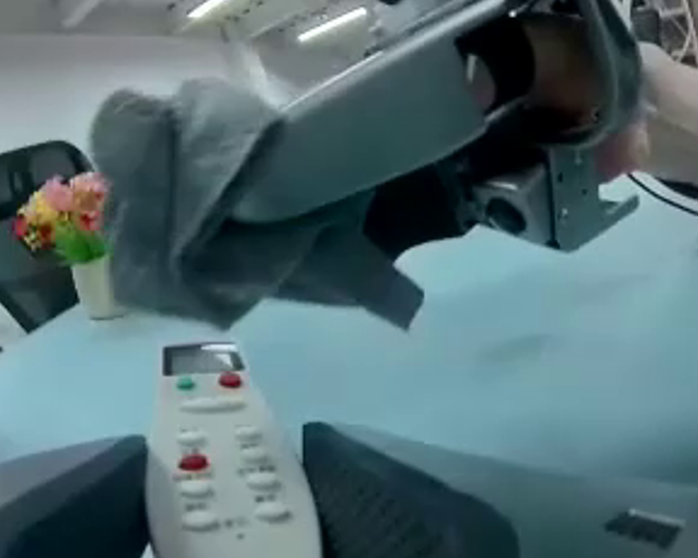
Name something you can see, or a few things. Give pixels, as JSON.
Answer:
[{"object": "white remote control", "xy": [226, 491]}, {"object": "cloth", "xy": [197, 205]}]

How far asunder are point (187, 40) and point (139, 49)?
3.448 ft

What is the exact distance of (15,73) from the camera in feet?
6.572

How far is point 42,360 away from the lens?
12.91 inches

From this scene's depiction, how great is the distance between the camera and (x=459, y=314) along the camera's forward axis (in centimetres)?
25.4

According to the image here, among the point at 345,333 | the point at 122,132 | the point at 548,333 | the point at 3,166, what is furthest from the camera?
the point at 3,166

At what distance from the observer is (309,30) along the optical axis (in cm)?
512.4

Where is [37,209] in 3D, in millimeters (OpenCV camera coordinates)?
(-346, -75, 309)

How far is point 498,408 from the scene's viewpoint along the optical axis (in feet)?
0.575

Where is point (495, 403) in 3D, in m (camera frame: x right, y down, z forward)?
(0.071, 0.059, 0.178)

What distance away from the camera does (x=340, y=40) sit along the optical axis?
5175 millimetres

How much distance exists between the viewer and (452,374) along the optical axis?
205mm

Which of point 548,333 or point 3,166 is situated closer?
point 548,333

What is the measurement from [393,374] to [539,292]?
11.3cm

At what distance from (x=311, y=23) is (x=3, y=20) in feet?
14.618

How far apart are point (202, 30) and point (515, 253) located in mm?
5952

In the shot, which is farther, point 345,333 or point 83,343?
point 83,343

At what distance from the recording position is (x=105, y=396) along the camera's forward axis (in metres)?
0.250
